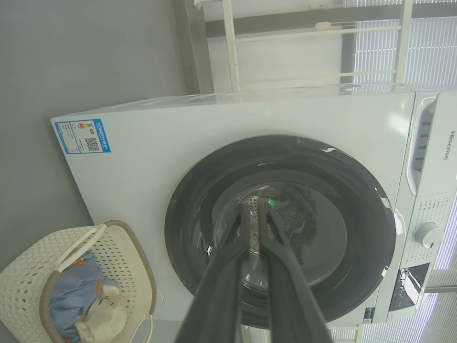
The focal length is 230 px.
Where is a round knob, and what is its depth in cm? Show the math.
Location: (428, 235)
Opposite edges: (421, 244), (437, 225)
Apparent size = sqrt((437 - 421)^2 + (244 - 225)^2) = 25 px
True size ≈ 5.0 cm
Depth = focal length * true size / apparent size = 230 * 5.0 / 25 = 46.0 cm
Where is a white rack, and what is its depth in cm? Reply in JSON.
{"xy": [403, 45], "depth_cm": 93.1}
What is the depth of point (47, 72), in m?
0.45
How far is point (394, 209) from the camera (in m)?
0.47
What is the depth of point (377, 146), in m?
0.41
